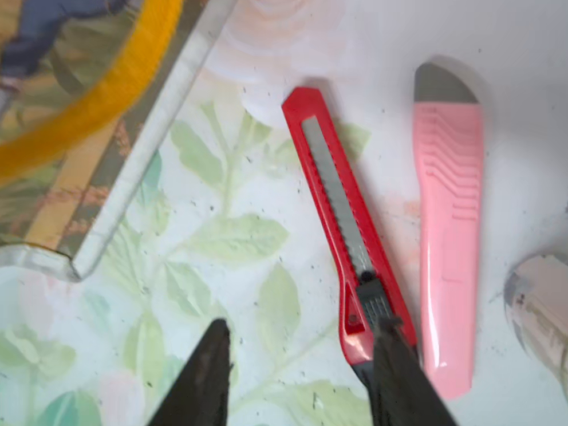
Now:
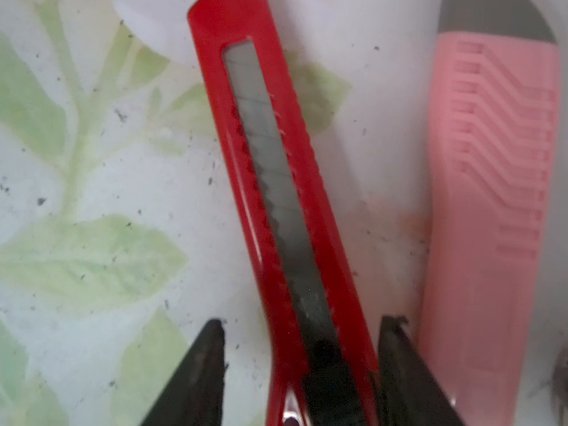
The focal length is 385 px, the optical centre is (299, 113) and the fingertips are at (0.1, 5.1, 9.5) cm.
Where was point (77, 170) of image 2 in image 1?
[229, 190]
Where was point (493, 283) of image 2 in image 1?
[453, 232]
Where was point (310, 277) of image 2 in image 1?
[357, 239]
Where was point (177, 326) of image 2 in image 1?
[287, 270]
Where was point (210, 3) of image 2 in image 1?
[292, 100]
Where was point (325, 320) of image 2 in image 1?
[367, 261]
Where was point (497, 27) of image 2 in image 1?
[441, 98]
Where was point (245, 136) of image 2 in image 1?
[316, 166]
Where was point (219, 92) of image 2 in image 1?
[301, 145]
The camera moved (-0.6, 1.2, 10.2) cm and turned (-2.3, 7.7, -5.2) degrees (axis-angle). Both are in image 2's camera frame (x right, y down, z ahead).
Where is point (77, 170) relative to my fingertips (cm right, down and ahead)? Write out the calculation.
Same point in image 1: (229, 190)
Lens distortion: small
Without the rotation = (229, 190) rotated by (2.3, -7.7, 5.2) degrees = (168, 167)
Parallax in x = 168 - 77 = 91 px
Pixels from centre = 168 - 299 = -131 px
Depth = (focal length * move right - pixels from centre * move ahead) / parallax = (385 * (-0.6) - (-131) * 10.2) / 91 = (-231 - (-1336.2)) / 91 = 1105.2 / 91 = 12.1 cm
Right of the camera = (x - centre x) * depth / focal length = (77 - 299) * 12.1 / 385 = -7.0 cm
Down from the camera = (y - centre y) * depth / focal length = (170 - 113) * 12.1 / 385 = 1.8 cm
Offset = (right, down, depth) - fingertips = (-7.0, 1.8, 12.1) - (0.1, 5.1, 9.5) = (-7.1, -3.3, 2.6) cm
Between the fingers? no
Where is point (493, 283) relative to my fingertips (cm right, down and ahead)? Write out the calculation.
Same point in image 1: (453, 232)
Lens distortion: small
Without the rotation = (453, 232) rotated by (2.3, -7.7, 5.2) degrees = (384, 221)
Parallax in x = 384 - 493 = -109 px
Pixels from centre = 384 - 299 = 85 px
Depth = (focal length * move right - pixels from centre * move ahead) / parallax = (385 * (-0.6) - 85 * 10.2) / (-109) = (-231 - 867) / (-109) = -1098 / (-109) = 10.1 cm
Right of the camera ~ 5.1 cm
Down from the camera ~ 4.1 cm
Offset = (right, down, depth) - fingertips = (5.1, 4.1, 10.1) - (0.1, 5.1, 9.5) = (5.0, -1.0, 0.6) cm
Between the fingers? no
